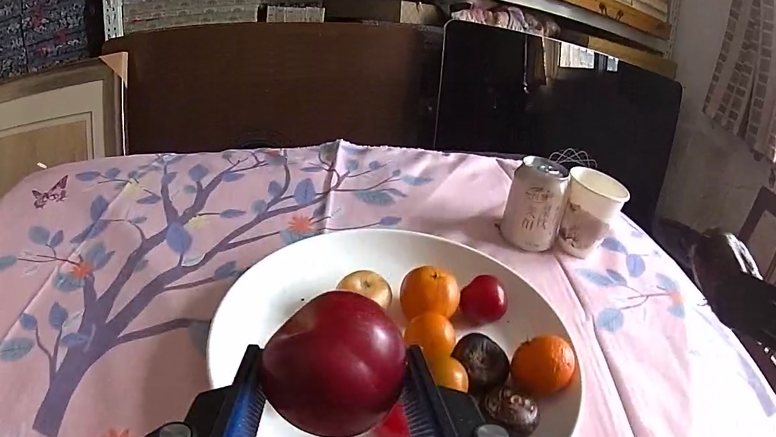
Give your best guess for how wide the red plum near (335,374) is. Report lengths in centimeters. 4.0 cm
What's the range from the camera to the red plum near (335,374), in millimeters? 98 mm
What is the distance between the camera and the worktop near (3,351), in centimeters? 25.4 cm
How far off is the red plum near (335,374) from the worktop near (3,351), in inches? 12.5 in
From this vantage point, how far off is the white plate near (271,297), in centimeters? 31.1 cm
